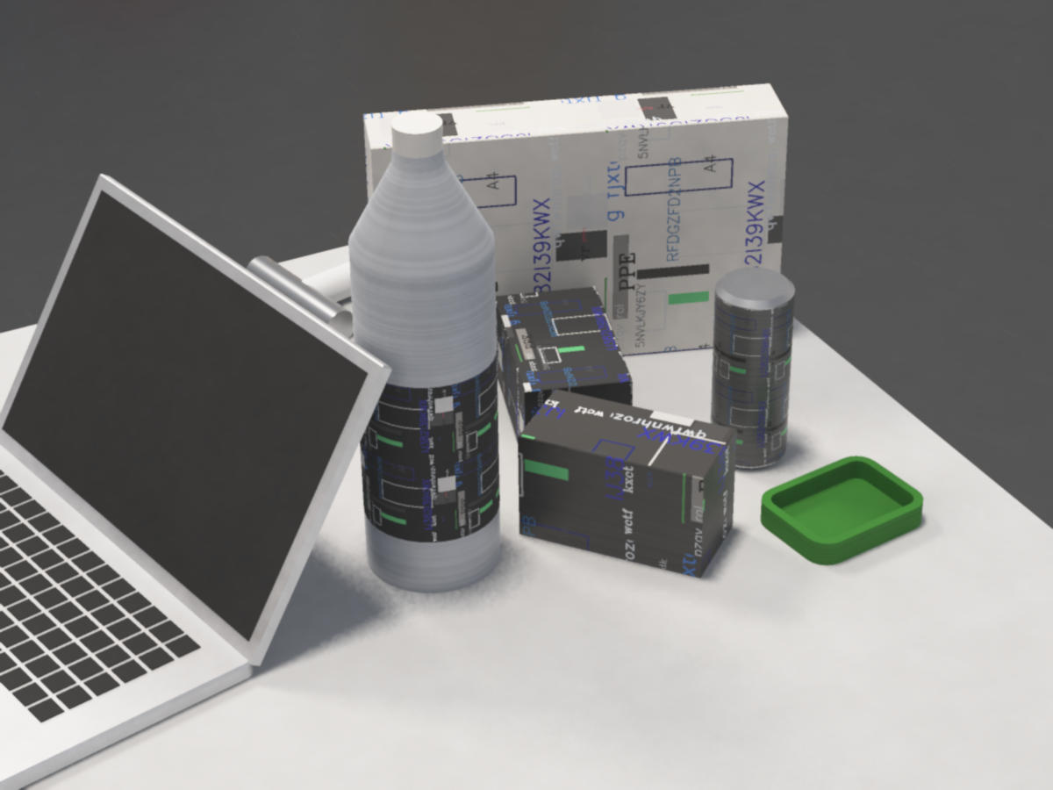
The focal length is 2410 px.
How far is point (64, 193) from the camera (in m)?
3.507
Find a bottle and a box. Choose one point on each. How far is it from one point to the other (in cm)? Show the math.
Bottle: at (433, 372), depth ~ 145.3 cm
Box: at (626, 482), depth ~ 153.4 cm
Difference across the image ~ 13.8 cm
Depth difference = 153.4 - 145.3 = 8.1 cm
Distance = sqrt(difference across the image**2 + depth difference**2) = sqrt(13.8**2 + 8.1**2) = 16.0 cm
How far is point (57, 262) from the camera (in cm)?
333.2
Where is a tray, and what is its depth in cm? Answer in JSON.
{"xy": [841, 510], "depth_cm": 160.8}
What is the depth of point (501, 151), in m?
1.677
